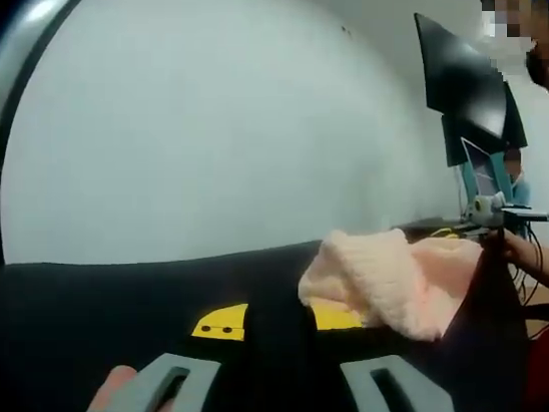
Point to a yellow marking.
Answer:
[222,324]

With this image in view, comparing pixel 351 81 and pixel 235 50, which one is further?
pixel 351 81

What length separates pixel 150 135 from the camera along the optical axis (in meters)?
0.517

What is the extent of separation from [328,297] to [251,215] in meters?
0.502

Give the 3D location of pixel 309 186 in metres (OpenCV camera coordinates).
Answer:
(0.135, -0.075, 0.824)

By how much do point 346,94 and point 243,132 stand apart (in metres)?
0.671

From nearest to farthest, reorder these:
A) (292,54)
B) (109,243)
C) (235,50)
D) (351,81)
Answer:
(109,243) → (235,50) → (292,54) → (351,81)

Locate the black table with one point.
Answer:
[110, 303]

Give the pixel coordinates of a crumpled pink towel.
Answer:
(392, 278)

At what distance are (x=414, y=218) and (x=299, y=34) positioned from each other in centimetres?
144.8

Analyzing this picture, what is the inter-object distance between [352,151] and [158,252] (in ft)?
3.040

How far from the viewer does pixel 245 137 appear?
2.263ft

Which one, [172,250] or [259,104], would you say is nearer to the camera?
[172,250]

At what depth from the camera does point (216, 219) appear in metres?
0.626

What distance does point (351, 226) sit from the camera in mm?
951

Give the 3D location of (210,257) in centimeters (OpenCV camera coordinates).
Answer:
(-19.0, 15.0, 59.7)

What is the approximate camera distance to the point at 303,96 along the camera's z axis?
83.1 centimetres

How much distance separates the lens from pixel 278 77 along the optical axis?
0.770m

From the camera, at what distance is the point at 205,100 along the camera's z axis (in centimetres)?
61.3

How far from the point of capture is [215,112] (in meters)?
0.632
